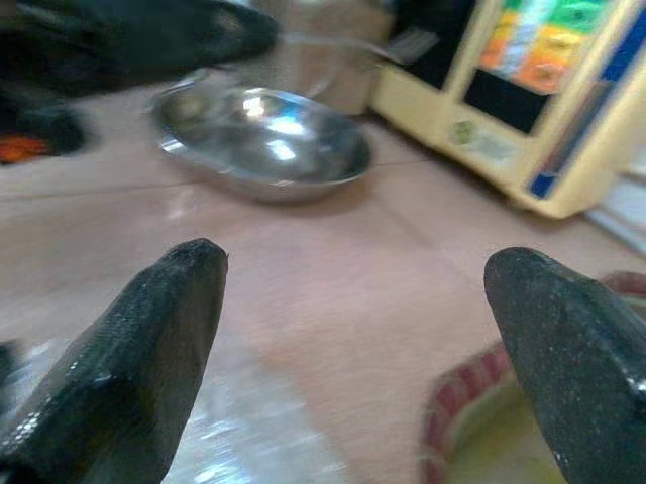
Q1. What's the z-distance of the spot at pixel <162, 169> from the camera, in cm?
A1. It's roughly 27.1 centimetres from the lens.

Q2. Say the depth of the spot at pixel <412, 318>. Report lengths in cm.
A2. I'd estimate 21.7 centimetres.

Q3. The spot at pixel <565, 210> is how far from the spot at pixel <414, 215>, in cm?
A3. Around 11.8 centimetres, point to point.

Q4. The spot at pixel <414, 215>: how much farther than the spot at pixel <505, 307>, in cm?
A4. 21.1 centimetres behind.

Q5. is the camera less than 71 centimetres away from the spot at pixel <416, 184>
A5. yes

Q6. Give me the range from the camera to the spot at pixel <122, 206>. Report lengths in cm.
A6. Around 23.3 centimetres.

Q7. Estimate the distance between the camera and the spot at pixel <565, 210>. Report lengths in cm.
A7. Roughly 30.8 centimetres.

